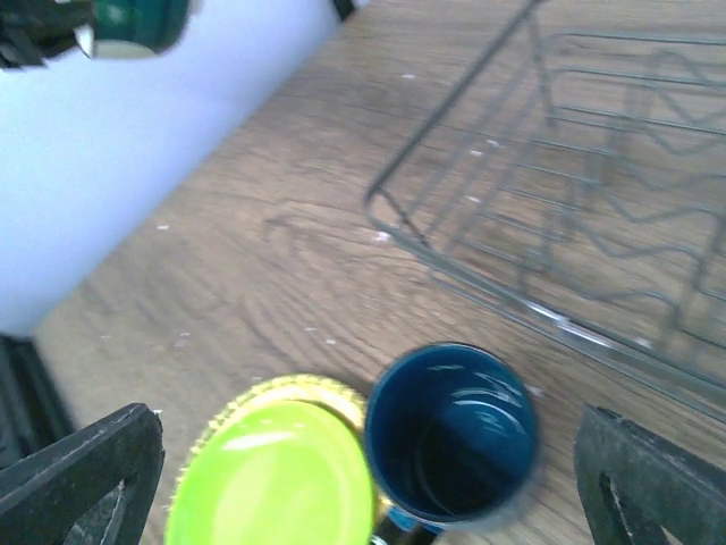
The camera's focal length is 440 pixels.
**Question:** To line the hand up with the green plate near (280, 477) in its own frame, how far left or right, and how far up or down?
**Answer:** 6.1cm to the left, 19.3cm down

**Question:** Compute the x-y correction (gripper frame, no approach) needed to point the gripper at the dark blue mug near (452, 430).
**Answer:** 5.6cm to the right, 14.5cm down

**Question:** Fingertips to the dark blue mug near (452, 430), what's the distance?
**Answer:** roughly 21.5cm

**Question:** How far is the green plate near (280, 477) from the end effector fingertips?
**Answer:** roughly 25.2cm

